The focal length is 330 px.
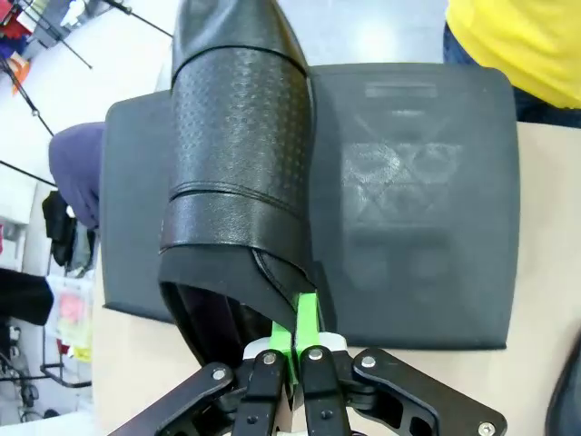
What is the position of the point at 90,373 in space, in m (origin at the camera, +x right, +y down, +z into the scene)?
(-1.114, 0.824, 1.434)

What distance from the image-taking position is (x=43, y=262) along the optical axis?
6.028 ft

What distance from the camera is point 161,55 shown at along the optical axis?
1.877 meters

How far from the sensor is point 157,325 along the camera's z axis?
40.2cm

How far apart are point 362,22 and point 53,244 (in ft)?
6.666

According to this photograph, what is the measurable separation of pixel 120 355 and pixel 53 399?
6.469ft

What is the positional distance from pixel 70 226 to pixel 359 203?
5.567ft

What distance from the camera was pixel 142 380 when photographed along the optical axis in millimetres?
392

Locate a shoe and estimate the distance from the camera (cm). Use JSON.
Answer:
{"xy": [236, 136], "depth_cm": 12.7}

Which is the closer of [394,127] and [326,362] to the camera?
[326,362]

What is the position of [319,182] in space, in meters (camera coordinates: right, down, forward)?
(0.022, -0.035, 0.283)

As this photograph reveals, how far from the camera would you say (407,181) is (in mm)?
264

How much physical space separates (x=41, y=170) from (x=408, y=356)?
8.828 ft

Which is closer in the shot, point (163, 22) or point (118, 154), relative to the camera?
point (118, 154)

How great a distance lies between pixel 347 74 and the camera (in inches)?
10.75

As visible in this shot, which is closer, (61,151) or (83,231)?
(61,151)

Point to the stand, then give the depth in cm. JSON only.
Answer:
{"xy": [418, 181], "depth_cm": 26.1}

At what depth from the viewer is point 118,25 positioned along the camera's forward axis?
2175 mm

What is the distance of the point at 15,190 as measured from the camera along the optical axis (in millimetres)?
1835
